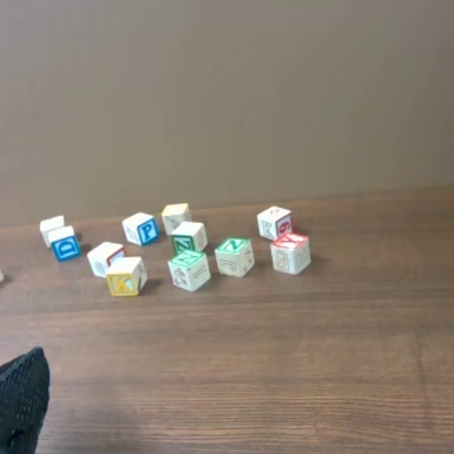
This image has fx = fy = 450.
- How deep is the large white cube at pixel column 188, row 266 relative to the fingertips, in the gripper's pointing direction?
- 32.1 centimetres
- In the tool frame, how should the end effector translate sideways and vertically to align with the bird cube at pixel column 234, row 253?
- Left 3.4 centimetres and down 16.2 centimetres
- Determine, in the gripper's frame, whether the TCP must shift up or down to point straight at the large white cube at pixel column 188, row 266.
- Down
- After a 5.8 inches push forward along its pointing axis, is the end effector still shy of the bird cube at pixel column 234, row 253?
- Yes
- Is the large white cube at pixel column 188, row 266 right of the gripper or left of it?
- Left
